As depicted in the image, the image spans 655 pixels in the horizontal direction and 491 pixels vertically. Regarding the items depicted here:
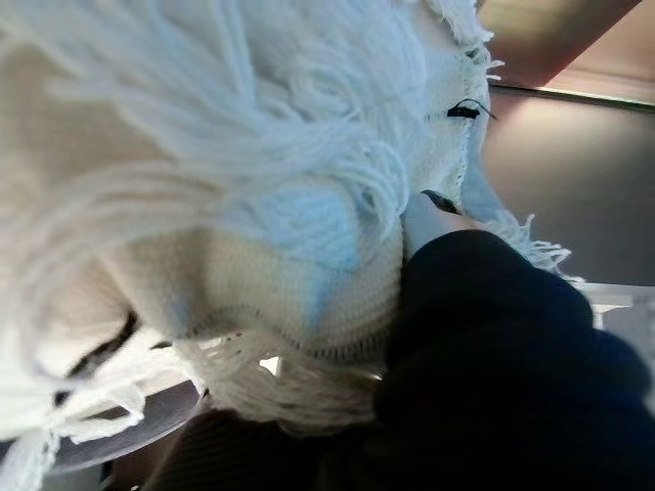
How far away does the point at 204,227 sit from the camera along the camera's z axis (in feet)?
0.216
